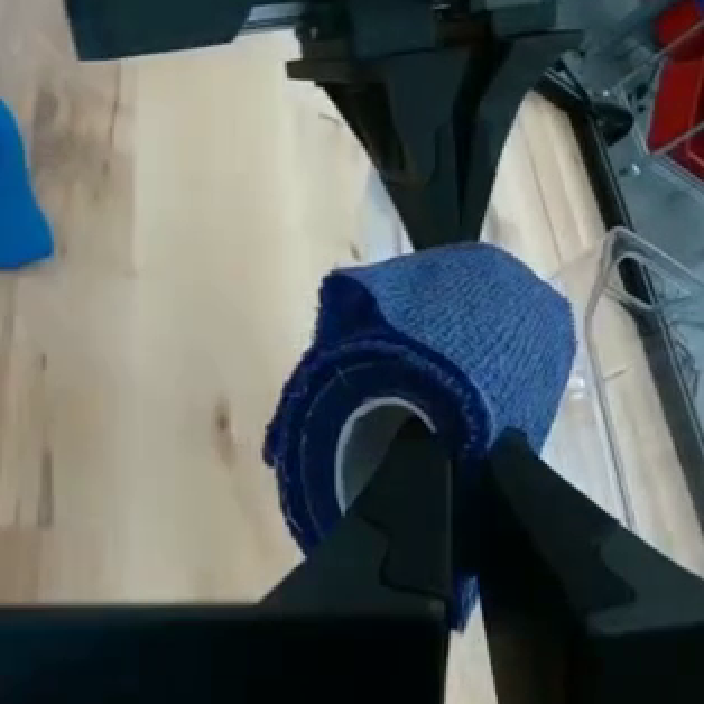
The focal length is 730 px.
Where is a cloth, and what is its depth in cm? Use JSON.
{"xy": [442, 326], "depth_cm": 10.7}
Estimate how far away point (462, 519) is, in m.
0.092
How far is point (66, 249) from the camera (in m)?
0.284
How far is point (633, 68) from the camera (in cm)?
322.5
